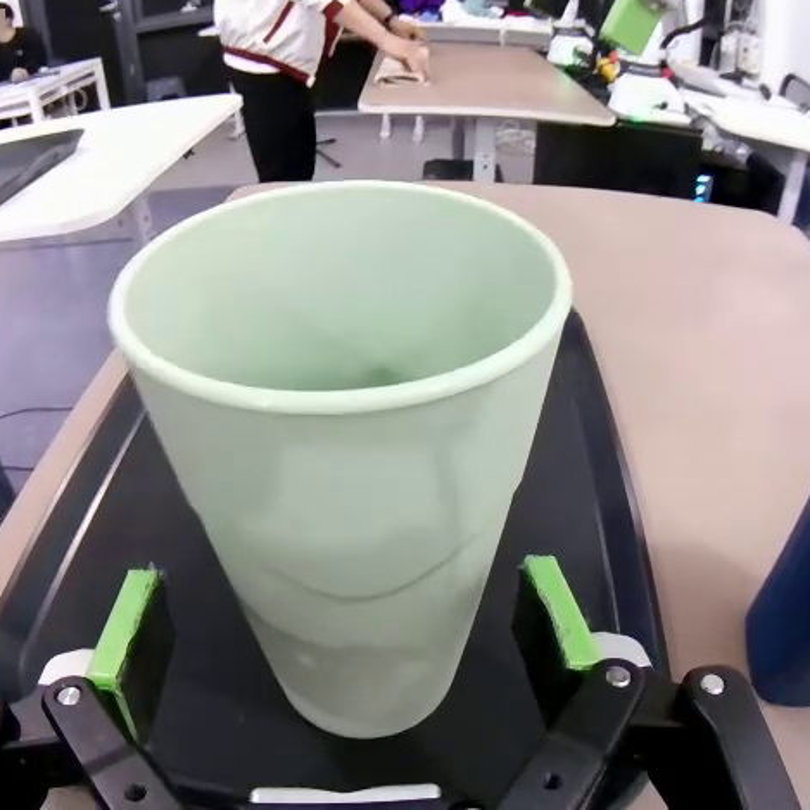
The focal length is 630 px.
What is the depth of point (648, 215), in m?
0.524
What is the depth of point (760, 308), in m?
0.395
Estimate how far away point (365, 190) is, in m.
0.145
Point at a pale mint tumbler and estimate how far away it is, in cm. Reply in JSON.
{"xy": [337, 344], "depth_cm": 16.4}
